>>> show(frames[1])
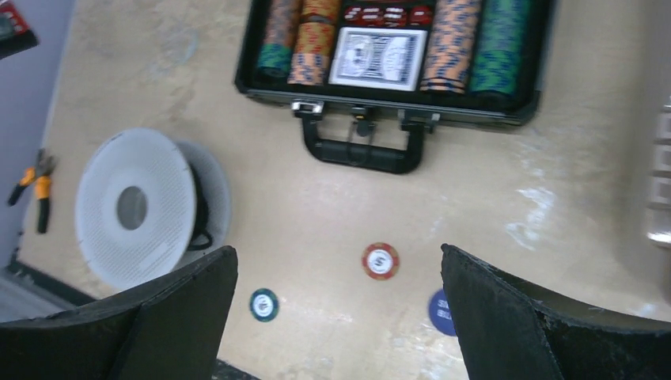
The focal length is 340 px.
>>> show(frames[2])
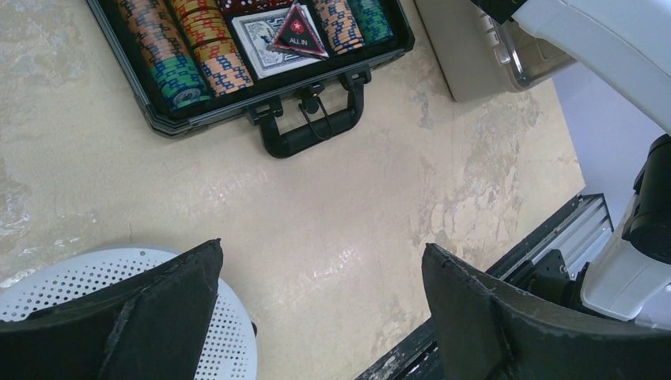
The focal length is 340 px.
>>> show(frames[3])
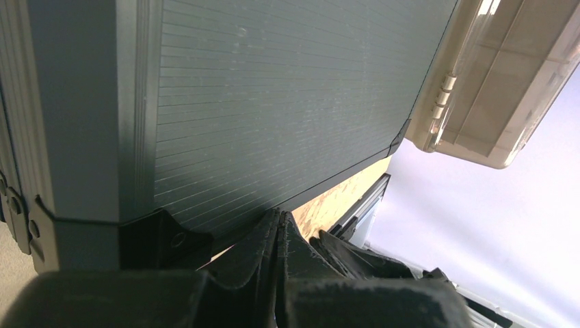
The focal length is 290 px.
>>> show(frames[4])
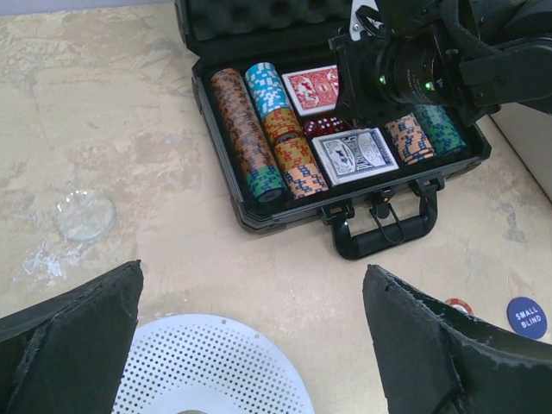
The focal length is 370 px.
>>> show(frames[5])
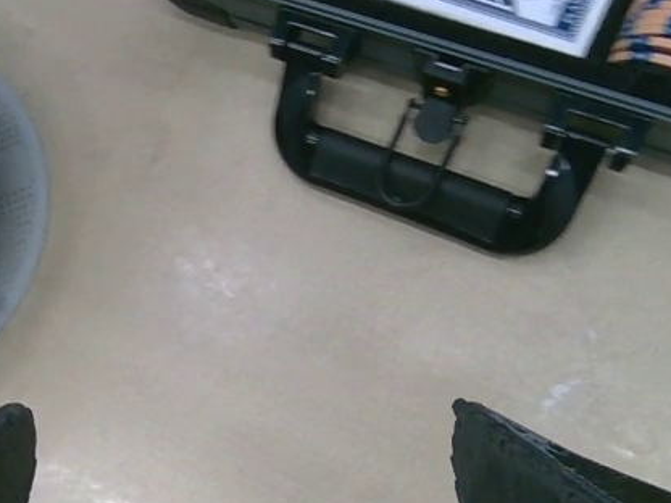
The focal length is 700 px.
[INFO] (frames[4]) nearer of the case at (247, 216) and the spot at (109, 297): The spot at (109, 297).
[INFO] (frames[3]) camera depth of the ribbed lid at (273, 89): 11 cm.
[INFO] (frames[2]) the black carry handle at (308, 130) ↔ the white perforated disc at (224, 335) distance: 22 cm.
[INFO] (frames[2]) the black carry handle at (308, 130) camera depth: 38 cm.
